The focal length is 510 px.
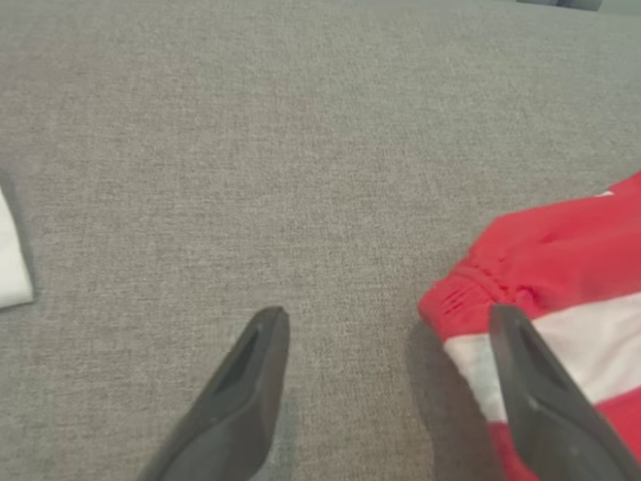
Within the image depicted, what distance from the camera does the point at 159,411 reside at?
14.2 centimetres

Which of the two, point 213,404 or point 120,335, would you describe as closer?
point 213,404

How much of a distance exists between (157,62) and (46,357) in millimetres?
140

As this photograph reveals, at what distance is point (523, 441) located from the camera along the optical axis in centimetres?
7.7

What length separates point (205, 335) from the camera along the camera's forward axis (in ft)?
0.51

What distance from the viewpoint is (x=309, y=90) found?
0.23 meters

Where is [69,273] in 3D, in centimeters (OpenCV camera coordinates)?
(-7.6, 1.0, 16.8)

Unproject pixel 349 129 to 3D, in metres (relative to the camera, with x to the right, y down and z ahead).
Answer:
(0.013, -0.046, 0.215)

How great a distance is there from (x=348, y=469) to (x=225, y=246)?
0.270ft

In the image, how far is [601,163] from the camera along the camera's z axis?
211 mm

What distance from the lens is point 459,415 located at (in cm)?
14.2

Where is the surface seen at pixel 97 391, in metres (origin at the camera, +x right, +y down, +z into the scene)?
(-0.060, 0.042, 0.146)

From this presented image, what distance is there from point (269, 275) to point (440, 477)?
0.08 meters

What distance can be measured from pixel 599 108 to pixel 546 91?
1.08 inches

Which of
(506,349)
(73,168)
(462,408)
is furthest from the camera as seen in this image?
(73,168)

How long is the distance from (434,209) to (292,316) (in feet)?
0.23

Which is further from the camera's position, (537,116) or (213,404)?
(537,116)

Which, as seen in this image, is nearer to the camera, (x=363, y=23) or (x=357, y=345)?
(x=357, y=345)

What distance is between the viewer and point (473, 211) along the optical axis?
0.624 feet

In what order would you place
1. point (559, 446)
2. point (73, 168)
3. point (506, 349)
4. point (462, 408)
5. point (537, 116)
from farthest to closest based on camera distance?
1. point (537, 116)
2. point (73, 168)
3. point (462, 408)
4. point (506, 349)
5. point (559, 446)

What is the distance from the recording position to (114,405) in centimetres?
14.4

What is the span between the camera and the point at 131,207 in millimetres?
184
